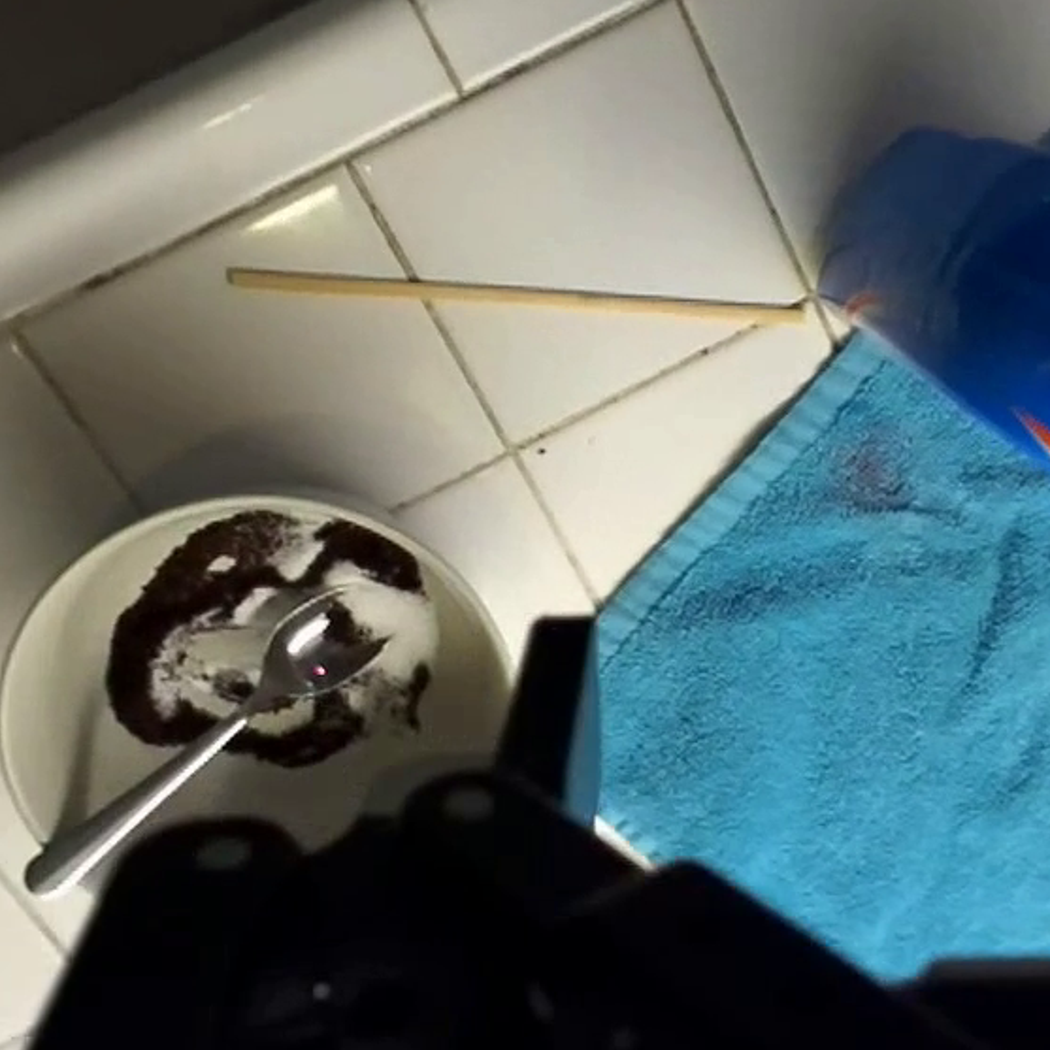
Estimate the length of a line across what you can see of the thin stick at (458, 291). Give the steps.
True size ≈ 18.6 cm
Edge pixels: (226, 277), (810, 314)
Size in the image = sqrt((810 - 226)^2 + (314 - 277)^2) = 585 px
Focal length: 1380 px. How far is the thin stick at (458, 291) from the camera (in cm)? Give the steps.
Depth = focal length * true size / size in the image = 1380 * 18.6 / 585 = 43.9 cm
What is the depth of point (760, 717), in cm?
50.5
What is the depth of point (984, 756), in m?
0.531
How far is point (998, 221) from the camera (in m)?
0.340
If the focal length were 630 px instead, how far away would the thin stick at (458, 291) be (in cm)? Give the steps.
Depth = focal length * true size / size in the image = 630 * 18.6 / 585 = 20.0 cm
